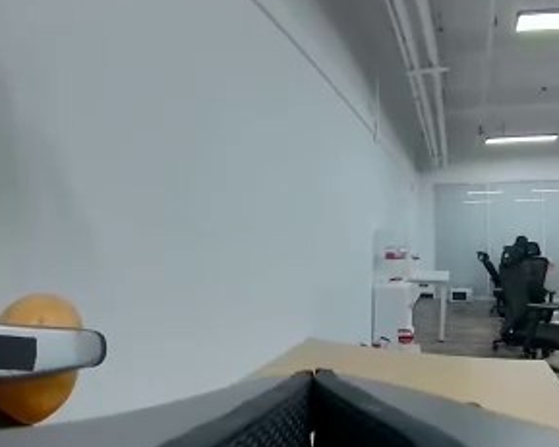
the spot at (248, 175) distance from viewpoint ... 94.9 cm.
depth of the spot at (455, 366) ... 86.0 cm.
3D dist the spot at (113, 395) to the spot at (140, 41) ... 77.6 cm.
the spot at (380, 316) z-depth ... 213.9 cm.
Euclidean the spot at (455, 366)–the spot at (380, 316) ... 130.8 cm.
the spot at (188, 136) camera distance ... 73.6 cm.
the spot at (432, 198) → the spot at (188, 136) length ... 488.6 cm.
